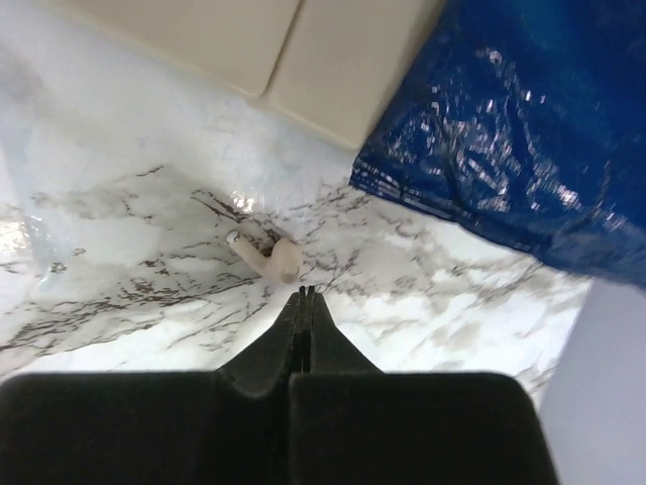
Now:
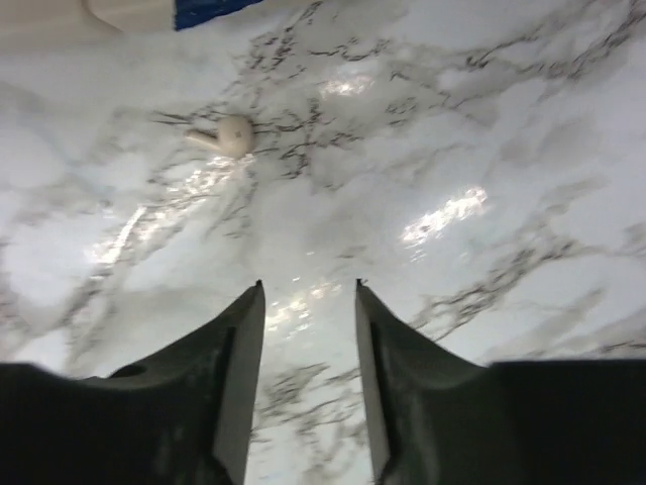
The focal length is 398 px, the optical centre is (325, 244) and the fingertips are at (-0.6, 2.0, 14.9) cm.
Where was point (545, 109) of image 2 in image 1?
[467, 313]
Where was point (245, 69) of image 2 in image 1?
[324, 199]
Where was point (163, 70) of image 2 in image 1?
[248, 155]
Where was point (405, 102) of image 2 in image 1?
[409, 280]
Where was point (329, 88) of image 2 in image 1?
[372, 247]
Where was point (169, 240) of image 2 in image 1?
[125, 335]
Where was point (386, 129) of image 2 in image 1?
[386, 295]
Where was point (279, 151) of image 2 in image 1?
[304, 282]
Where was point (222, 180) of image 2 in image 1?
[233, 290]
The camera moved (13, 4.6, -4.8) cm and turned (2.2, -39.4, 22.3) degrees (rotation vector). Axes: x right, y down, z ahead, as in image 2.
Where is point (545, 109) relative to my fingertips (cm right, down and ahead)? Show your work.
Match in image 1: (467, 313)
Lens distortion: small
With the camera's turn undone = (467, 313) rotated by (-2.2, 39.4, -22.3) degrees = (1028, 198)
Parallax in x = 1028 - 545 = 483 px
Pixels from centre = 1028 - 325 = 703 px
Depth = (focal length · move right - pixels from centre · move ahead) / parallax = (398 · 13 - 703 · (-4.8)) / 483 = (5174 - (-3374.4)) / 483 = 8548.4 / 483 = 17.7 cm
Right of the camera ≈ 9.9 cm
Down from the camera ≈ -6.1 cm
Offset = (right, down, depth) - fingertips = (9.9, -6.1, 17.7) - (-0.6, 2.0, 14.9) = (10.5, -8.1, 2.8) cm
Between the fingers? no
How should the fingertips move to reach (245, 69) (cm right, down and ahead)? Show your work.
Match in image 1: (324, 199)
Lens distortion: small
With the camera's turn undone = (324, 199) rotated by (-2.2, 39.4, -22.3) degrees = (618, 146)
Parallax in x = 618 - 245 = 373 px
Pixels from centre = 618 - 325 = 293 px
Depth = (focal length · move right - pixels from centre · move ahead) / parallax = (398 · 13 - 293 · (-4.8)) / 373 = (5174 - (-1406.4)) / 373 = 6580.4 / 373 = 17.6 cm
Right of the camera = (x - centre x) · depth / focal length = (245 - 325) · 17.6 / 398 = -3.5 cm
Down from the camera = (y - centre y) · depth / focal length = (69 - 244) · 17.6 / 398 = -7.7 cm
Offset = (right, down, depth) - fingertips = (-3.5, -7.7, 17.6) - (-0.6, 2.0, 14.9) = (-2.9, -9.7, 2.7) cm
Between the fingers? no
